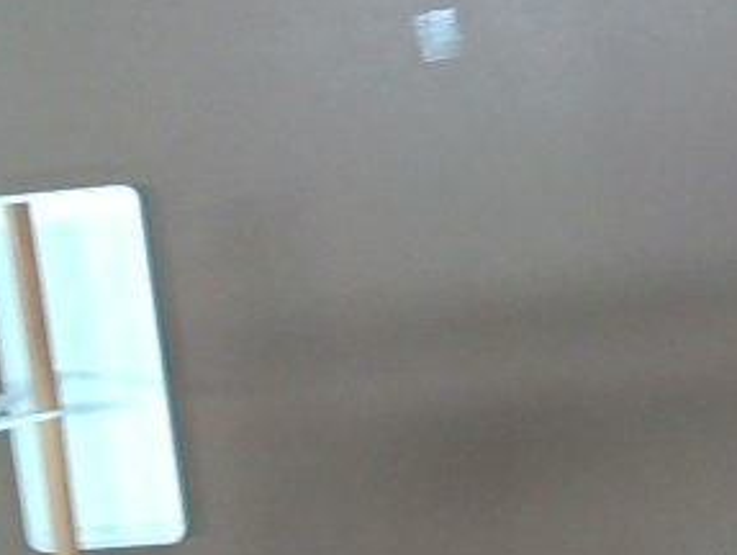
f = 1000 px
Point <638, 229> has a depth from the camera of 61 cm.
Point <65, 281> sits 68 cm from the camera.
The depth of point <612, 227> is 62 cm.
Taking depth into account, point <65, 281> and point <329, 376> are 18 cm apart.
The depth at point <322, 456> is 68 cm.
In camera coordinates, point <329, 376> has a depth of 67 cm.
From where the picture was taken, point <227, 420> is about 68 cm away.
